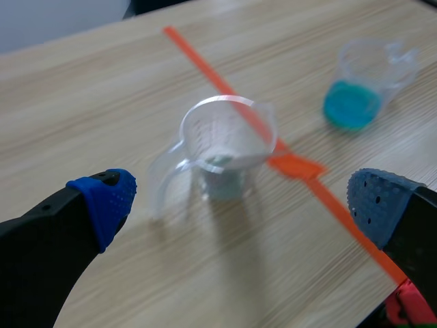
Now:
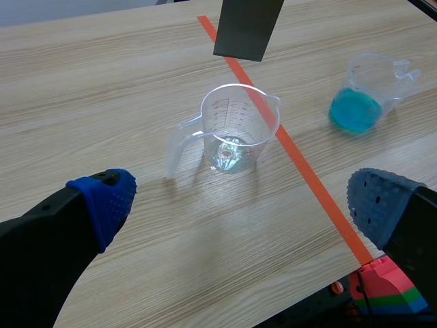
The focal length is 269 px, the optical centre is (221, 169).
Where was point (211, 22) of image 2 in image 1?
[178, 32]
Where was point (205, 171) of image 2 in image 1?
[197, 202]
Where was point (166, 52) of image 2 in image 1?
[133, 71]
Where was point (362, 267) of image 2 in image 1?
[399, 288]
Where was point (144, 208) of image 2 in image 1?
[132, 261]
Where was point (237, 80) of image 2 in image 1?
[218, 92]
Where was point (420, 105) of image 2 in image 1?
[418, 87]
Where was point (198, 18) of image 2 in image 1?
[163, 29]
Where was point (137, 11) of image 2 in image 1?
[95, 31]
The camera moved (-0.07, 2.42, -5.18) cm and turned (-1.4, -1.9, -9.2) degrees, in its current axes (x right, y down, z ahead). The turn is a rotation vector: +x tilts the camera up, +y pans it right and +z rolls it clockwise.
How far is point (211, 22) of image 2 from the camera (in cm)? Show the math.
In image 1: (178, 32)
Lens distortion: small
With the camera's turn undone = (178, 32) rotated by (1.4, 1.9, 9.2) degrees = (210, 20)
Disparity in y = 20 - 22 = -2 px, too small to triangulate
Estimated depth: about 54.4 cm
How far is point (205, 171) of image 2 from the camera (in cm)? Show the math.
In image 1: (197, 202)
Lens distortion: small
With the camera's turn undone = (197, 202) rotated by (1.4, 1.9, 9.2) degrees = (202, 192)
Disparity in y = 192 - 171 = 21 px
Pixels from centre = 192 - 169 = 23 px
Depth = (focal length * move down - pixels from centre * move ahead) / disparity = (269 * 2.42 - 23 * (-5.18)) / 21 = (650.98 - (-119.14)) / 21 = 770.12 / 21 = 36.7 cm
